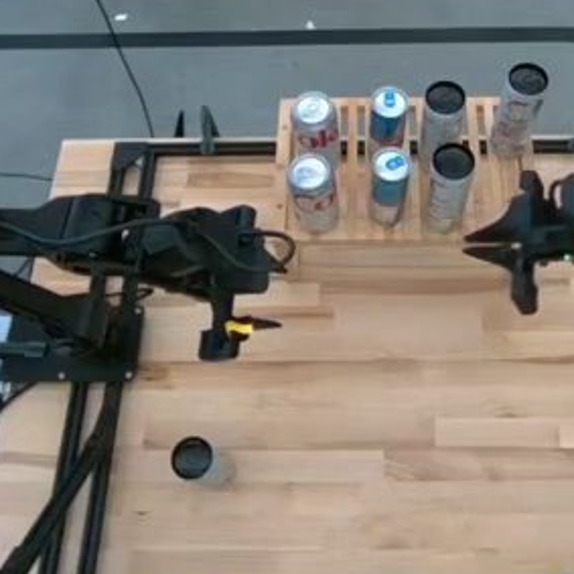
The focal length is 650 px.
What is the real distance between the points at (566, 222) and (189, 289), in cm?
44.1
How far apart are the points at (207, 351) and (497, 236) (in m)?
0.392
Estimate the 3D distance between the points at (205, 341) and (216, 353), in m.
0.026
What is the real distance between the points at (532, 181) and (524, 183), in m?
0.011
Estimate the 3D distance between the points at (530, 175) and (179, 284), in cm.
44.6
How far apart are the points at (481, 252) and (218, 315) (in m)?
0.335
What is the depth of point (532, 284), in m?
0.762
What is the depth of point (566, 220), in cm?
77.2
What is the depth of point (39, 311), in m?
0.844
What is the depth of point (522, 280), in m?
0.760
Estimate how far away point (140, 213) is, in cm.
64.1
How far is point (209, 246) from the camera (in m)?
0.622
